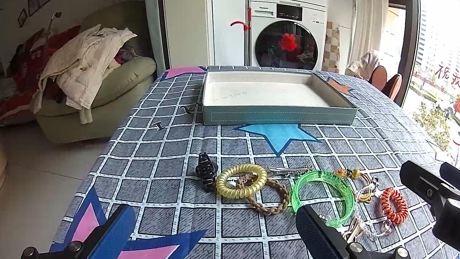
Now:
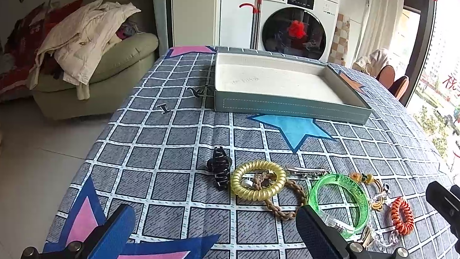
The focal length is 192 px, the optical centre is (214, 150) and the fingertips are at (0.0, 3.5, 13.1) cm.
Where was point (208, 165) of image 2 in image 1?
[197, 171]
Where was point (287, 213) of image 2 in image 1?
[270, 208]
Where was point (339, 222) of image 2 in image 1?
[324, 215]
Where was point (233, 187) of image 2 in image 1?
[218, 188]
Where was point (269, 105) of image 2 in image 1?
[255, 115]
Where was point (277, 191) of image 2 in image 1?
[258, 189]
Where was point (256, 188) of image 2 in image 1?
[239, 187]
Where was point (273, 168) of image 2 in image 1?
[256, 170]
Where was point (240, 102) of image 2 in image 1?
[227, 115]
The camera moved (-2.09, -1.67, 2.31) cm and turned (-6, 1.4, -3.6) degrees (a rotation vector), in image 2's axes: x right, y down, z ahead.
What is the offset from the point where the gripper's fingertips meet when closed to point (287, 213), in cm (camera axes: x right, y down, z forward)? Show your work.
Same point in image 1: (270, 208)
Lens distortion: too large to triangulate
Depth by eye: about 16.7 cm
Right of the camera: about 7.0 cm
Down from the camera: about 6.0 cm
From the fingertips = (right, down, depth) - fingertips = (7.0, 6.0, 16.7) - (0.0, 3.5, 13.1) = (7.0, 2.5, 3.6) cm
If I closed now, would that point be between the fingertips? no
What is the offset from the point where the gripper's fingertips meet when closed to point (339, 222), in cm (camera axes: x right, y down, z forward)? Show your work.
Same point in image 1: (324, 215)
Lens distortion: too large to triangulate
Depth by eye: about 14.8 cm
Right of the camera: about 12.2 cm
Down from the camera: about 6.9 cm
From the fingertips = (right, down, depth) - fingertips = (12.2, 6.9, 14.8) - (0.0, 3.5, 13.1) = (12.2, 3.4, 1.7) cm
If I closed now, would that point be between the fingertips? no
